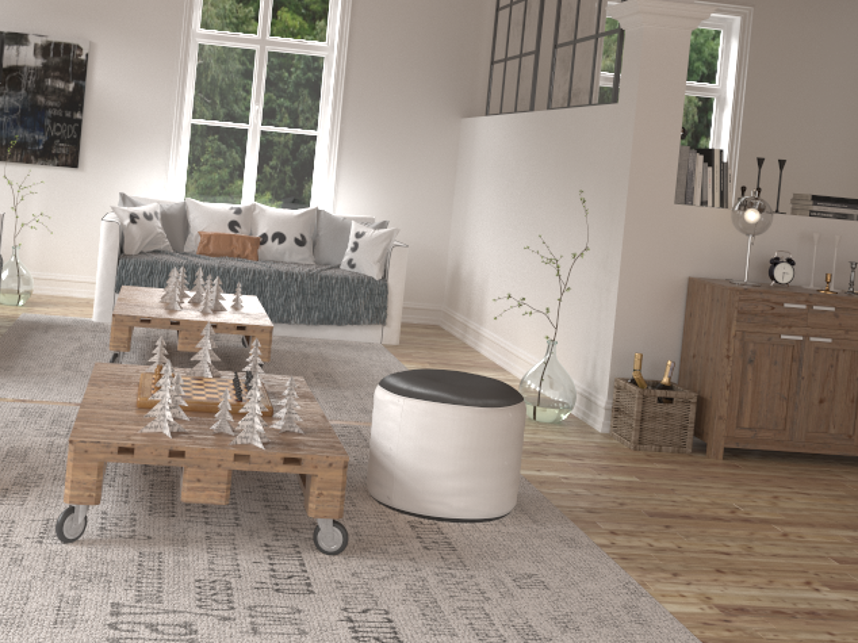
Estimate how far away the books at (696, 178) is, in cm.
568.5
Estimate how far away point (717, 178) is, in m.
5.671
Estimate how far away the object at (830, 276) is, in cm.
551.7
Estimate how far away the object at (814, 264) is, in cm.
555.4
